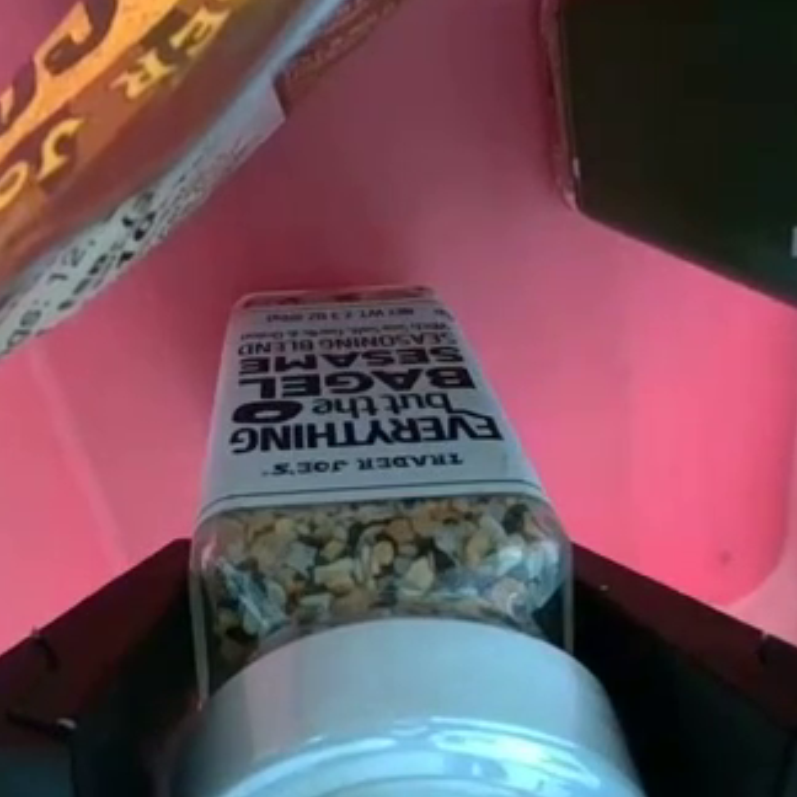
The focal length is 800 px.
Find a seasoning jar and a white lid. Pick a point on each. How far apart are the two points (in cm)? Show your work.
Seasoning jar: at (781, 116), depth ~ 9.0 cm
White lid: at (409, 746), depth ~ 6.3 cm
Offset in the image plane ~ 7.7 cm
Depth offset = 9.0 - 6.3 = 2.7 cm
Total distance = sqrt(offset in the image plane**2 + depth offset**2) = sqrt(7.7**2 + 2.7**2) = 8.2 cm
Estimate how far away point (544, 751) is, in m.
0.064
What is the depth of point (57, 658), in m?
0.070
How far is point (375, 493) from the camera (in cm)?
8.5
